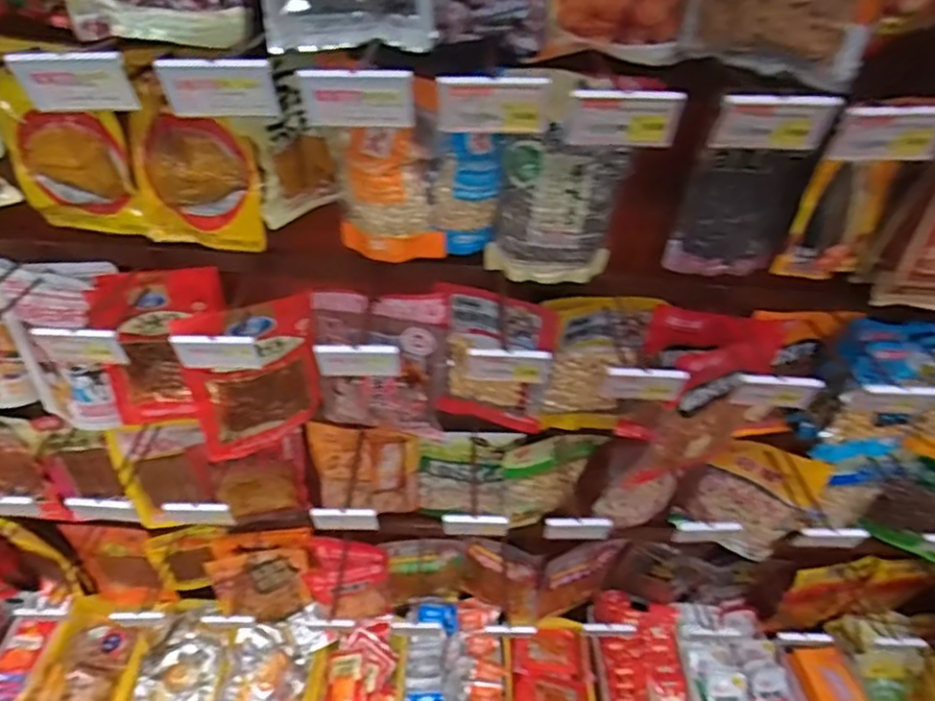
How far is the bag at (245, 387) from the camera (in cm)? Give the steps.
Edges: (214, 311), (246, 456)
Physical size ≈ 19.4 cm
Apparent size = √((246 − 214)² + (456 − 311)²) = 148 px
Focal length ≈ 620 px
Depth = focal length × physical size ÷ apparent size = 620 × 19.4 ÷ 148 = 81.3 cm
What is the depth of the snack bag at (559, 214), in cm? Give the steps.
Edges: (558, 125), (518, 282)
Physical size ≈ 19.2 cm
Apparent size = √((558 − 518)² + (282 − 125)²) = 162 px
Depth = focal length × physical size ÷ apparent size = 620 × 19.2 ÷ 162 = 73.5 cm
